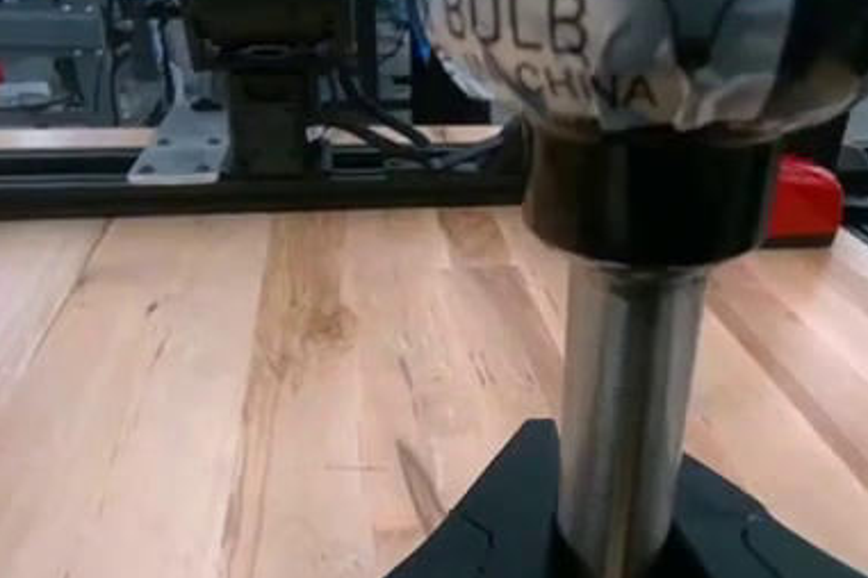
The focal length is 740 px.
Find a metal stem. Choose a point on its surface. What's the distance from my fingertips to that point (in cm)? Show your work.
Where the fingertips would meet: at (596, 454), depth ≈ 11.0 cm
Metal stem: at (636, 308), depth ≈ 6.2 cm
Forward = object depth - fingertip depth = 6.2 - 11.0 = -4.8 cm
Right of the fingertips ≈ -0.1 cm
Down from the fingertips ≈ -2.0 cm
Distance = √(forward² + right² + down²) = √((-4.8)² + (-0.1)² + (-2.0)²) = 5.2 cm
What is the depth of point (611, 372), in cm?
6.5
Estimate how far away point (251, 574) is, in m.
0.220
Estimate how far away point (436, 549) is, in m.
0.067
